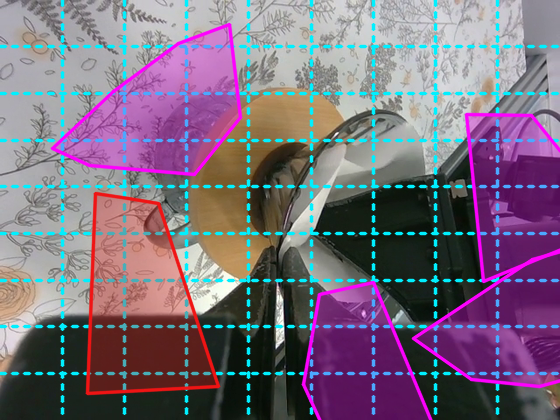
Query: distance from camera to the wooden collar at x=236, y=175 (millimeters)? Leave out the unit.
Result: 174
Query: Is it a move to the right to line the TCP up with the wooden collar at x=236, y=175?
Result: no
